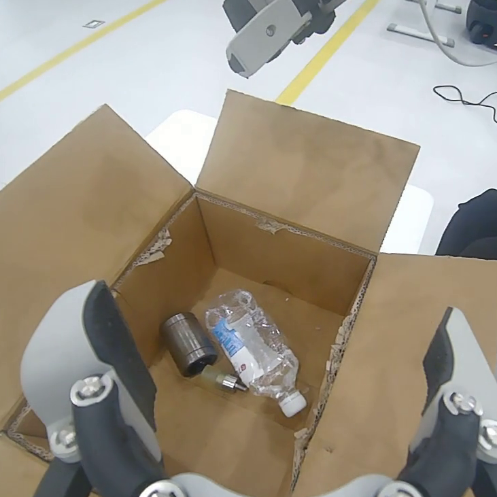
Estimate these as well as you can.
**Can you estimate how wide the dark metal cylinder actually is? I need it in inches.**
2 in

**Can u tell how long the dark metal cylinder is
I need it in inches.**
3 in

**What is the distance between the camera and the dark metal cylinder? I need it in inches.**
16 in

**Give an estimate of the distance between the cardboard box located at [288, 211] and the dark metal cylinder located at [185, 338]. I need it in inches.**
8 in

